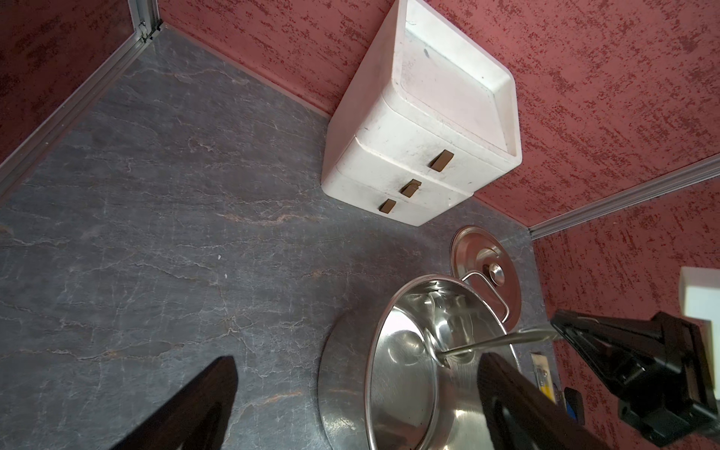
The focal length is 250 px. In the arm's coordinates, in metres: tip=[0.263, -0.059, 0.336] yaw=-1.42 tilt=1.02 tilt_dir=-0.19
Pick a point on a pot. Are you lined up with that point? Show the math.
Pot: at (373, 350)
Where the gripper would land if it went straight down: (244, 361)
Offset right in the picture ≈ 0.109 m
Offset up in the picture ≈ 0.010 m
Picture right, in the arm's axes = (cos(yaw), sin(yaw)) = (cos(-1.42), sin(-1.42)) = (0.150, -0.989)
Picture up, in the arm's axes = (-sin(yaw), cos(yaw)) = (0.989, 0.150)
Move = offset right * picture right + offset up * picture up = 0.109 * (0.150, -0.989) + 0.010 * (0.989, 0.150) = (0.026, -0.106) m
Target = tip + move = (0.263, -0.059) + (0.026, -0.106) = (0.289, -0.165) m
Distance to move = sqrt(0.026^2 + (-0.106)^2) = 0.109 m
Lined up (within 0.02 m)? 0.109 >= 0.02, so no
